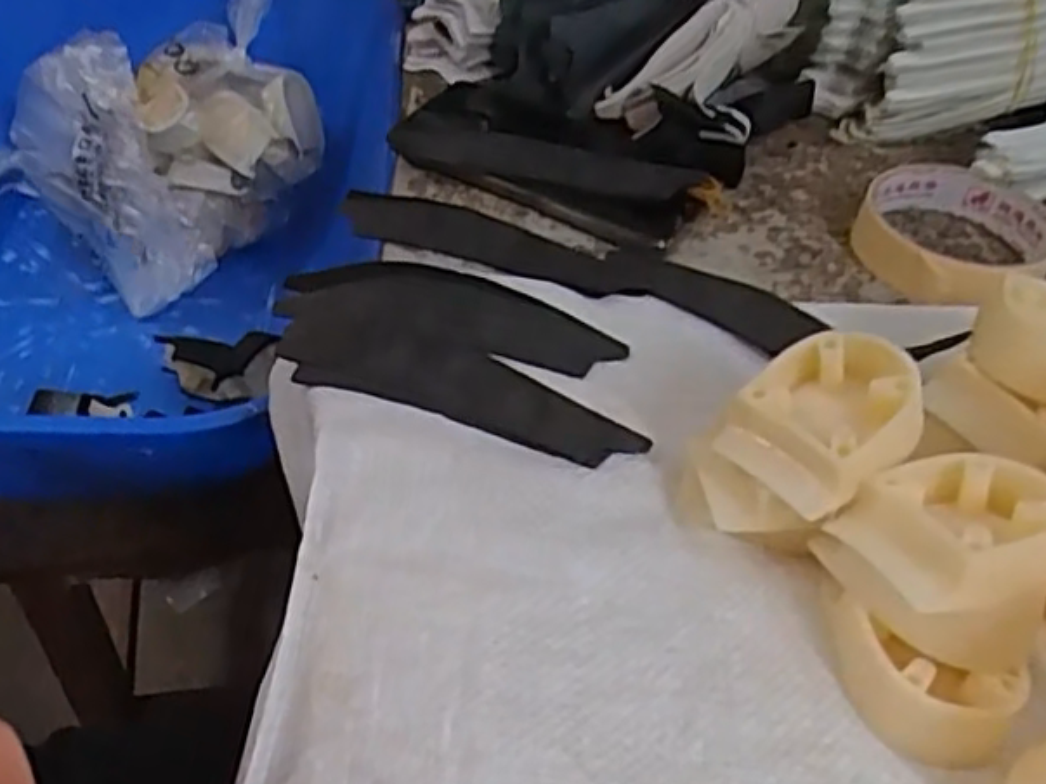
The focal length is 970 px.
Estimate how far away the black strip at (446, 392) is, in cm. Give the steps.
Opposite edges: (283, 333), (649, 441)
True span ≈ 15.6 cm
Span in the image = √((649 − 283)² + (441 − 333)²) = 382 px
Depth = focal length × true span / span in the image = 970 × 15.6 / 382 = 39.6 cm
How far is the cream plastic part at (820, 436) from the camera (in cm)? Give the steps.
Opposite edges: (709, 514), (913, 359)
True span ≈ 8.8 cm
Span in the image = √((913 − 709)² + (514 − 359)²) = 256 px
Depth = focal length × true span / span in the image = 970 × 8.8 / 256 = 33.3 cm
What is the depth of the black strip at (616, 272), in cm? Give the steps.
Opposite edges: (346, 197), (812, 334)
True span ≈ 22.5 cm
Span in the image = √((812 − 346)² + (334 − 197)²) = 486 px
Depth = focal length × true span / span in the image = 970 × 22.5 / 486 = 44.9 cm
